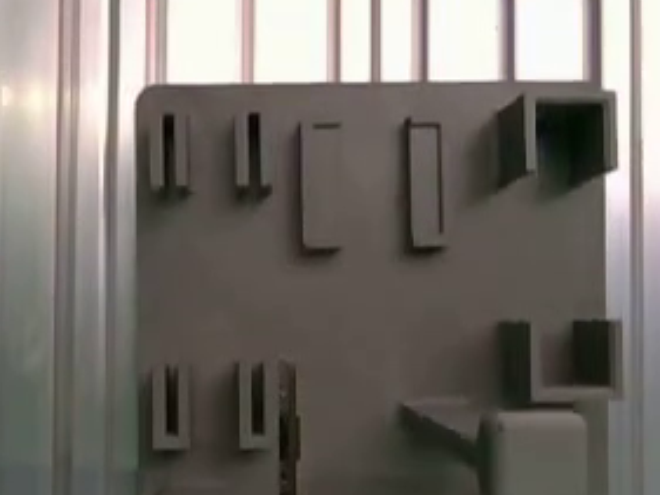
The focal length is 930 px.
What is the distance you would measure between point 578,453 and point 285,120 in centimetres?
20.1

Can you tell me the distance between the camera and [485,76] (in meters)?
0.43

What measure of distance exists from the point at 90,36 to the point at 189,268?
114mm

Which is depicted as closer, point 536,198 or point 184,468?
point 184,468

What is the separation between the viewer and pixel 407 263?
0.41 metres

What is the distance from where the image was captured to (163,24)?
420 millimetres

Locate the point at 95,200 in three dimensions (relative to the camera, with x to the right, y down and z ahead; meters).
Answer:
(-0.105, -0.021, 0.409)

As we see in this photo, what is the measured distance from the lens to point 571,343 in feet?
1.36

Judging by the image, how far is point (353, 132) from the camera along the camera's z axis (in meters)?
0.42

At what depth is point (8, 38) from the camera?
41.1 centimetres

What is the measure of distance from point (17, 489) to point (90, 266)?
4.11 inches

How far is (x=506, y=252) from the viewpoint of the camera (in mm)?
419

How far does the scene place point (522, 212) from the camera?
42.2 centimetres

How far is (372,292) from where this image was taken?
41.2 centimetres

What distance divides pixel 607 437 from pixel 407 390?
9.1 cm

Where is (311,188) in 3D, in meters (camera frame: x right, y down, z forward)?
(-0.009, -0.025, 0.403)

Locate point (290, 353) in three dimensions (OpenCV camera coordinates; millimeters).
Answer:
(-18, 46, 406)

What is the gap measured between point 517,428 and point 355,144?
17.6 centimetres

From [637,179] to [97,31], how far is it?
0.25 meters
